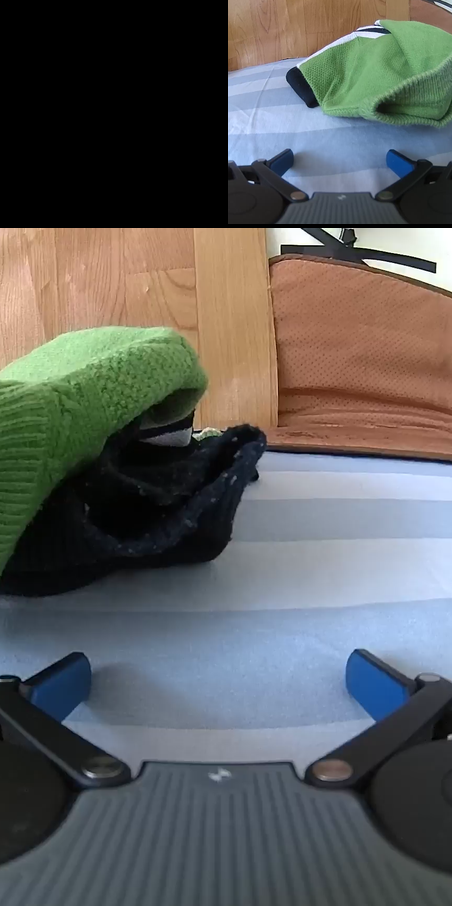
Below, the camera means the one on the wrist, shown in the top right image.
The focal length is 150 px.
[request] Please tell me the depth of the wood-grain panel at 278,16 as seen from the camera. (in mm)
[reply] about 396 millimeters
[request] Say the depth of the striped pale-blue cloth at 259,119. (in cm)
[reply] about 21.4 centimeters
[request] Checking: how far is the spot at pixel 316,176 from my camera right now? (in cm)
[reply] about 14.5 centimeters
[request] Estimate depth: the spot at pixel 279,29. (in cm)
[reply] about 42.5 centimeters
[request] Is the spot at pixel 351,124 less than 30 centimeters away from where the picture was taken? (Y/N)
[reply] Y
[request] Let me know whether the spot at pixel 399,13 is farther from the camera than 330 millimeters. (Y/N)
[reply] Y
